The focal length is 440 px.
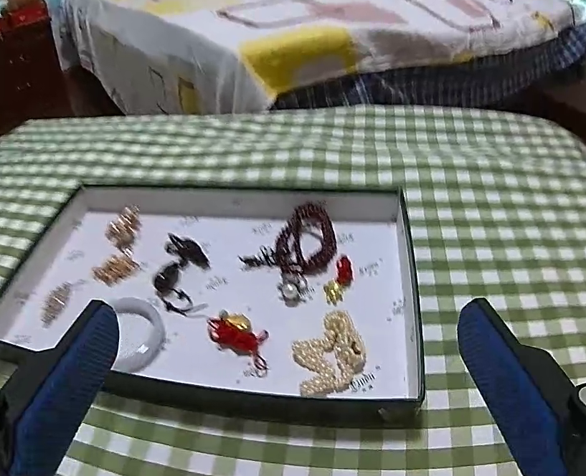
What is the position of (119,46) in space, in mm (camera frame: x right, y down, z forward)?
(-534, -574, 1184)

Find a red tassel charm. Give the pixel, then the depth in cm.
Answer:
(236, 332), 31.1 cm

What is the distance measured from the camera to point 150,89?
1.037m

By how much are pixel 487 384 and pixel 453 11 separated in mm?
1125

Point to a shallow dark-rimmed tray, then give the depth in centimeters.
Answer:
(408,298), 32.0 centimeters

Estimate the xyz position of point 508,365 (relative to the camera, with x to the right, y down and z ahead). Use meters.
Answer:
(0.049, 0.030, 0.091)

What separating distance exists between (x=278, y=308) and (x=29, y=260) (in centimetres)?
23.0

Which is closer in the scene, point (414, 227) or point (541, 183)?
point (414, 227)

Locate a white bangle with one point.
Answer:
(143,336)

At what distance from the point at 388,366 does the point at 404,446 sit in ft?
0.202

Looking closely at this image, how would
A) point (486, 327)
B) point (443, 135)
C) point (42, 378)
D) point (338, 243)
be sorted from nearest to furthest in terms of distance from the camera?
1. point (42, 378)
2. point (486, 327)
3. point (338, 243)
4. point (443, 135)

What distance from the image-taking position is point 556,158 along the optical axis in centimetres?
51.5

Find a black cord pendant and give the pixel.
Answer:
(175, 268)

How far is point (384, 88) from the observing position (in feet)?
2.630

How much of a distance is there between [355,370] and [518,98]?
1.200 metres

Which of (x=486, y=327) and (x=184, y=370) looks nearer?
(x=486, y=327)

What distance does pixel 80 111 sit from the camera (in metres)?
1.917

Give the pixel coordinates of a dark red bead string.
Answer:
(308, 236)

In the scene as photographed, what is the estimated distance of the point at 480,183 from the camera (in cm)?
44.7

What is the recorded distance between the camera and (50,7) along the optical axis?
1939mm

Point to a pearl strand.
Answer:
(333, 354)

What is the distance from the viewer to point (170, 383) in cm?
25.3

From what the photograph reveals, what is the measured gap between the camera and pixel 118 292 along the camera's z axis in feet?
1.177
